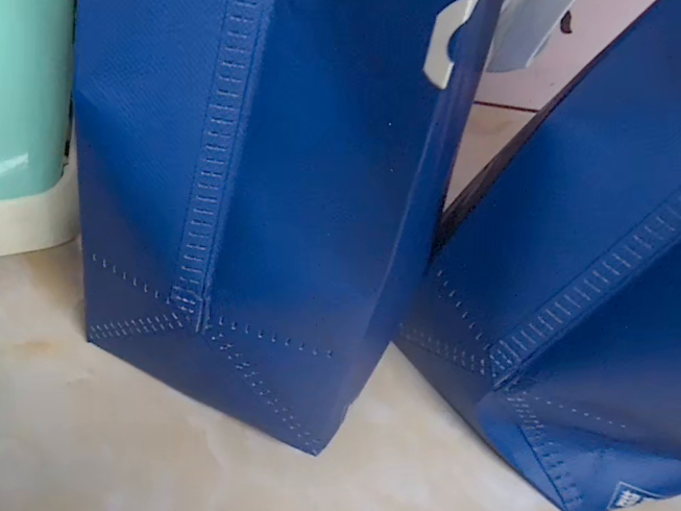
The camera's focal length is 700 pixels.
| distance camera to the spot at (381, 165) | 207mm. |
| the spot at (218, 369) distance from lens | 267mm. |
| closer to camera (the spot at (26, 462) vs the spot at (445, 335)) | The spot at (26, 462). |
| camera range to the spot at (525, 363) | 306mm. |
| lens-to-spot at (230, 430) distance | 295mm. |
| depth to the spot at (83, 407) | 273mm. |
| 3D distance between the spot at (26, 462) and the spot at (445, 335) | 186mm. |
